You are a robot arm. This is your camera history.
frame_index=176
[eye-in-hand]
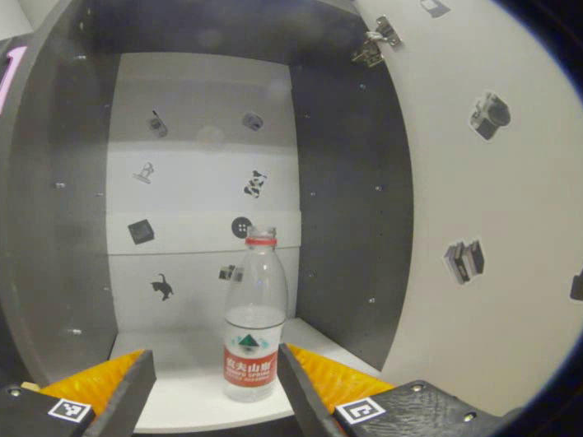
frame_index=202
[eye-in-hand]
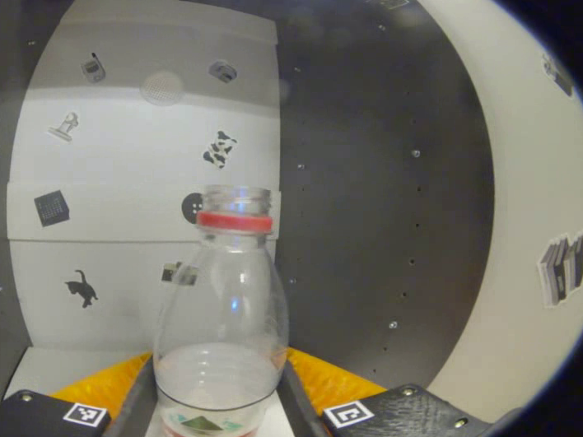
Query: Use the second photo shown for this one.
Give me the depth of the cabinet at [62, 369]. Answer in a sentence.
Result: The cabinet at [62, 369] is at a depth of 6.5 in.
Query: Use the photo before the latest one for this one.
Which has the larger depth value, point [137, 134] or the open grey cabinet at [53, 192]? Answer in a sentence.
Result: Measured from the camera, the farther of point [137, 134] and the open grey cabinet at [53, 192] is point [137, 134].
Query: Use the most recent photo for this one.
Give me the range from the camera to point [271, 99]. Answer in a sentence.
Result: The depth of point [271, 99] is 14.2 in.
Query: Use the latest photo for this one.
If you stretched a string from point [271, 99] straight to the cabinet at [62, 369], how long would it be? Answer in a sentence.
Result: The distance from point [271, 99] to the cabinet at [62, 369] is 20.0 in.
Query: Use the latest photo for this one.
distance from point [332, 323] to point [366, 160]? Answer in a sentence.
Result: The Euclidean distance from point [332, 323] to point [366, 160] measures 8.0 in.
